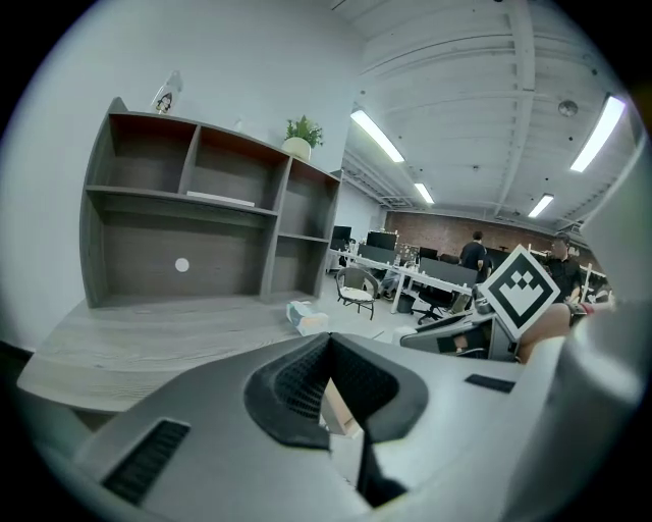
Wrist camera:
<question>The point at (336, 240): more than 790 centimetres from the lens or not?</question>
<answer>nope</answer>
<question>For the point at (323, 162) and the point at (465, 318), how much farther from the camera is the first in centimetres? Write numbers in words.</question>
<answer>fifty-four centimetres</answer>
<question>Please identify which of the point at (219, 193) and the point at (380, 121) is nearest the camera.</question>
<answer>the point at (219, 193)</answer>
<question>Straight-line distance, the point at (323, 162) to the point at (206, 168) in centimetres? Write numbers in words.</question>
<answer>fifty-two centimetres</answer>
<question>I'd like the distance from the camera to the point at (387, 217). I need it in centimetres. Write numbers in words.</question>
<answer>five hundred thirty-nine centimetres</answer>
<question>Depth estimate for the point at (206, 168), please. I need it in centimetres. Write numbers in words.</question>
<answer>thirty-nine centimetres</answer>
